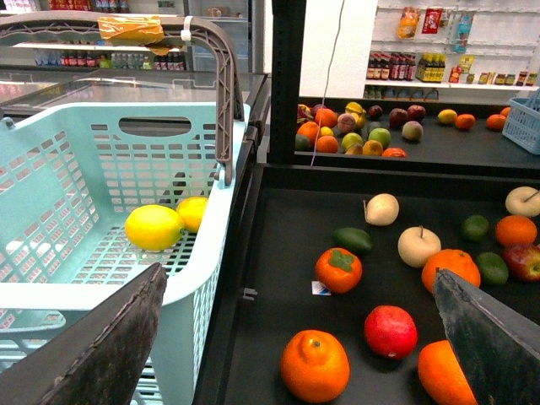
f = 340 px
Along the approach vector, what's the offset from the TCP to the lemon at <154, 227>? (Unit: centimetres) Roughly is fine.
About 30 cm.
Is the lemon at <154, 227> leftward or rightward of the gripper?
Going by the photo, left.
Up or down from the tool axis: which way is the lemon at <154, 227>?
Move the gripper down.
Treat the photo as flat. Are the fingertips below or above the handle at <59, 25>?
In the photo, the fingertips are below the handle at <59, 25>.
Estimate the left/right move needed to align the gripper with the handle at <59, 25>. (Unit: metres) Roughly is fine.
From here, 0.18 m left.
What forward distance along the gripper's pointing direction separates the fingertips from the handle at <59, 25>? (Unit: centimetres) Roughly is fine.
Close to 23 cm.
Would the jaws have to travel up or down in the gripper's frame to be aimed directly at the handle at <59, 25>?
Go up.
